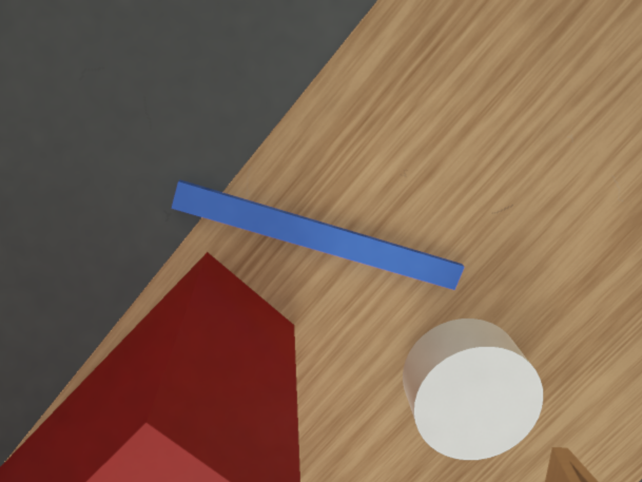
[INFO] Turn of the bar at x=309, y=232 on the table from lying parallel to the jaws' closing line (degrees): 18
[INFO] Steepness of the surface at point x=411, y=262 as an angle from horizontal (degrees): 0
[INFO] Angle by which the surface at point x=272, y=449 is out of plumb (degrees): 0
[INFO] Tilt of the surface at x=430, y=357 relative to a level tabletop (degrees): 90
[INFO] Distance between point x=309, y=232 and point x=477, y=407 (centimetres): 9
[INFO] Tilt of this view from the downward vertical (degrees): 18
